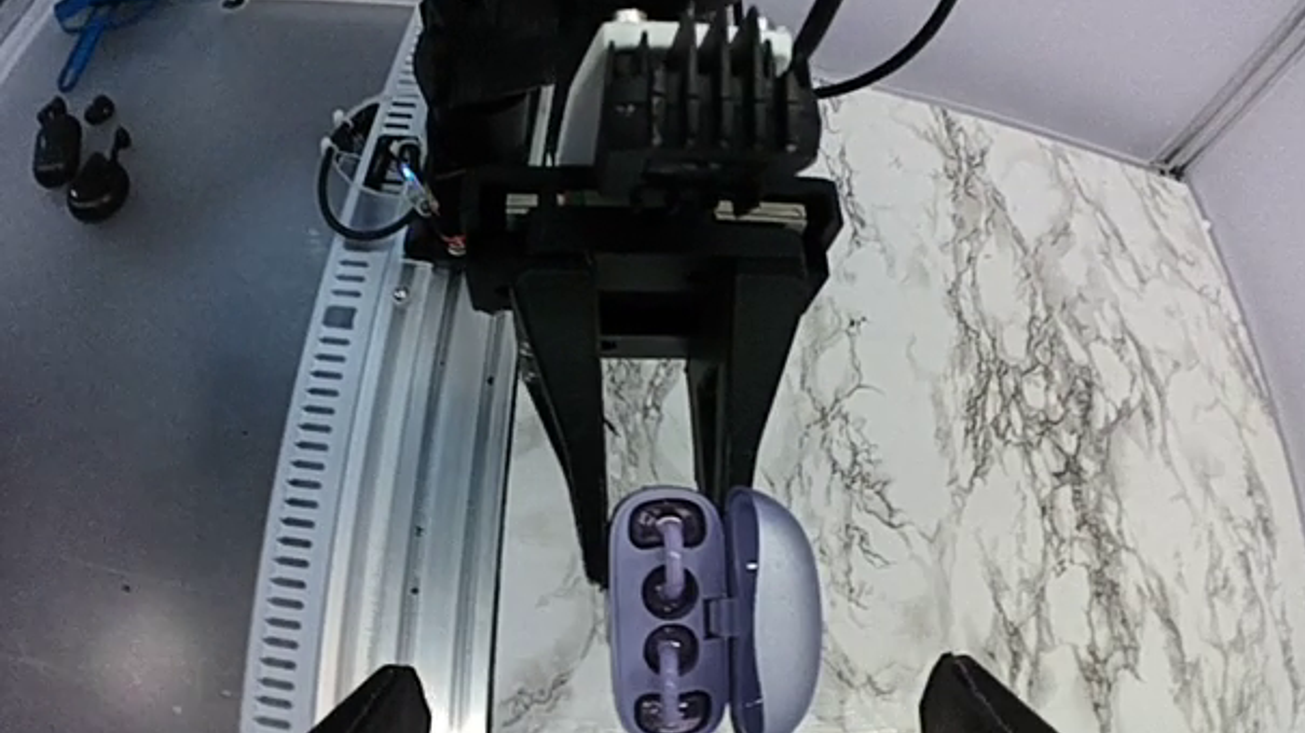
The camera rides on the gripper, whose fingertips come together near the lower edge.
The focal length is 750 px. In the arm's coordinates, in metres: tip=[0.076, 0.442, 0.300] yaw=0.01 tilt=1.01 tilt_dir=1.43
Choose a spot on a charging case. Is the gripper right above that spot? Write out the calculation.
Charging case: at (745, 626)
Spot straight below the gripper: (545, 723)
Gap right in the picture ≈ 0.027 m
Gap up in the picture ≈ 0.020 m
Picture right, in the arm's axes = (cos(yaw), sin(yaw)) = (cos(0.01), sin(0.01)) = (1.000, 0.010)
Picture up, in the arm's axes = (-sin(yaw), cos(yaw)) = (-0.010, 1.000)
Move = gap right × picture right + gap up × picture up = 0.027 × (1.000, 0.010) + 0.020 × (-0.010, 1.000) = (0.027, 0.020) m
New position = tip + move = (0.076, 0.442) + (0.027, 0.020) = (0.103, 0.462) m
Length of the move = √(0.027² + 0.020²) = 0.034 m
Lined up (within 0.02 m)? 0.034 ≥ 0.02, so no
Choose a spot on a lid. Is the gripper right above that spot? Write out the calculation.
Lid: at (773, 578)
Spot straight below the gripper: (545, 723)
Gap right in the picture ≈ 0.031 m
Gap up in the picture ≈ 0.029 m
Picture right, in the arm's axes = (cos(yaw), sin(yaw)) = (cos(0.01), sin(0.01)) = (1.000, 0.010)
Picture up, in the arm's axes = (-sin(yaw), cos(yaw)) = (-0.010, 1.000)
Move = gap right × picture right + gap up × picture up = 0.031 × (1.000, 0.010) + 0.029 × (-0.010, 1.000) = (0.031, 0.029) m
New position = tip + move = (0.076, 0.442) + (0.031, 0.029) = (0.107, 0.471) m
Length of the move = √(0.031² + 0.029²) = 0.042 m
Lined up (within 0.02 m)? 0.042 ≥ 0.02, so no
